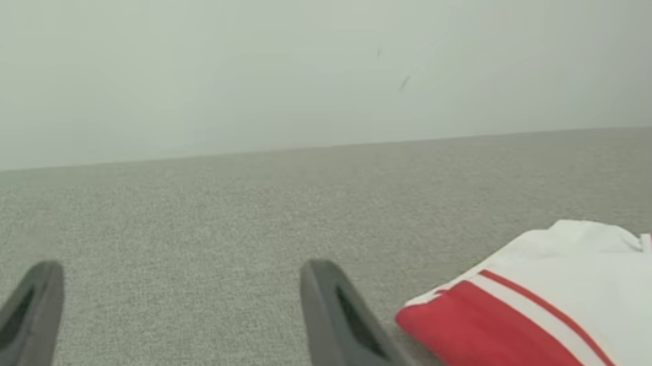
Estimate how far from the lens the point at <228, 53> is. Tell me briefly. Somewhere near 60.1 cm.
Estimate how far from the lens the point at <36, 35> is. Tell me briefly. Somewhere near 53.2 cm.
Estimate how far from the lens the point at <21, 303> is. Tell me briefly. Somewhere near 8.5 cm.
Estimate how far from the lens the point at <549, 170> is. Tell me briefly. Somewhere near 46.2 cm.
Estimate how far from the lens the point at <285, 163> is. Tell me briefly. Somewhere near 44.2 cm.
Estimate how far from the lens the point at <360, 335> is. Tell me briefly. Somewhere near 9.1 cm.
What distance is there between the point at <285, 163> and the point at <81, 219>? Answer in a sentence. It's about 15.6 cm.
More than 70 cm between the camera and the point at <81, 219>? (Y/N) N
